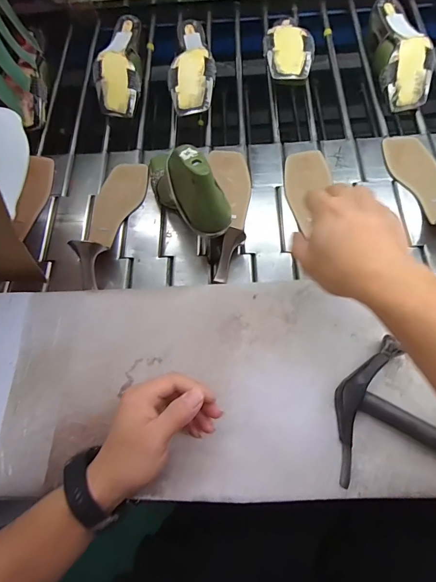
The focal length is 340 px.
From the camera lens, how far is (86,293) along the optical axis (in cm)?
46.6

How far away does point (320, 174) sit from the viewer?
1.914 ft

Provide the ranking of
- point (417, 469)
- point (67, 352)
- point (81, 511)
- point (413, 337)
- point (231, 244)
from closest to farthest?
point (413, 337) → point (81, 511) → point (417, 469) → point (67, 352) → point (231, 244)

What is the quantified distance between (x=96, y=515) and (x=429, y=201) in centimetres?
61.7

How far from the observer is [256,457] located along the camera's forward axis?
385 millimetres

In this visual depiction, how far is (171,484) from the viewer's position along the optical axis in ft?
1.22

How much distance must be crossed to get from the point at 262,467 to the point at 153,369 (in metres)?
0.17

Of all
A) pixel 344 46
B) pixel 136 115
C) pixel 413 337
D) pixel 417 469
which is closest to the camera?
pixel 413 337

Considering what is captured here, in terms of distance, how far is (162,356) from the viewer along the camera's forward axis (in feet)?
1.40

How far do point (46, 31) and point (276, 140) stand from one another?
0.53 metres

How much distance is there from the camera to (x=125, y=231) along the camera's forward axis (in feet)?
1.85

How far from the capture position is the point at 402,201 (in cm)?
56.1

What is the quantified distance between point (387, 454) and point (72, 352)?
38.5 cm

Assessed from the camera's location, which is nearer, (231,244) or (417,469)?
(417,469)

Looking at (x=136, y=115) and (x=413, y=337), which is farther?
(x=136, y=115)

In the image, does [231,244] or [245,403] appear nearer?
[245,403]

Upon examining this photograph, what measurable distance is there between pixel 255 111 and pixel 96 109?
470 millimetres

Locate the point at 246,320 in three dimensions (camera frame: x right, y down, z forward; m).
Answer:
(0.036, 0.038, 0.436)

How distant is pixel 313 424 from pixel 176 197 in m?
0.34

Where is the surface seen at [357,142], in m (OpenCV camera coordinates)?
(0.244, -0.260, 0.607)

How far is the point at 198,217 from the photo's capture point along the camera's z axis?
1.433 ft

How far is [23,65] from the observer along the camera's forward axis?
620 mm

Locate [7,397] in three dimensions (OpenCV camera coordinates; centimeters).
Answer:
(-26.2, 13.2, 42.1)
